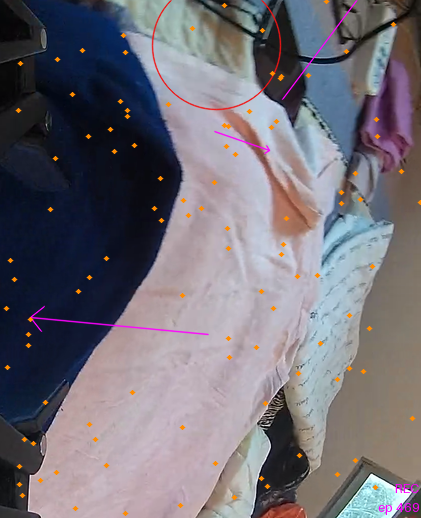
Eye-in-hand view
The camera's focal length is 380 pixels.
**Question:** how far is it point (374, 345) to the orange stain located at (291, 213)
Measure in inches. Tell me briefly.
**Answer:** Estimated: 68.9 inches.

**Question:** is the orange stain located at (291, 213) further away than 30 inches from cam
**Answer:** nope

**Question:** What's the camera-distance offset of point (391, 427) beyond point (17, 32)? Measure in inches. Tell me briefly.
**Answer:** 65.6 inches, approximately.

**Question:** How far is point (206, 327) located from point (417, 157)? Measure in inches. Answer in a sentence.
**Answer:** It's about 75.7 inches.

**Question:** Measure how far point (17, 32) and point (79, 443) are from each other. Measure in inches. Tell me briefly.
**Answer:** Around 11.8 inches, point to point.

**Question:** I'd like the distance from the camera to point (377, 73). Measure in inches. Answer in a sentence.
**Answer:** It's 22.3 inches away.

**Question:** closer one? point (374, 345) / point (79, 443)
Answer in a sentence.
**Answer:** I'd say point (79, 443).

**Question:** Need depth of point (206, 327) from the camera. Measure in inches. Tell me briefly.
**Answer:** Depth: 14.7 inches.

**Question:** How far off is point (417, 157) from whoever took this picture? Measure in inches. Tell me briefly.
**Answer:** 70.5 inches or so.

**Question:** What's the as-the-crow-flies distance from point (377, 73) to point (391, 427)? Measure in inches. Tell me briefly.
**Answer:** Estimated: 71.4 inches.

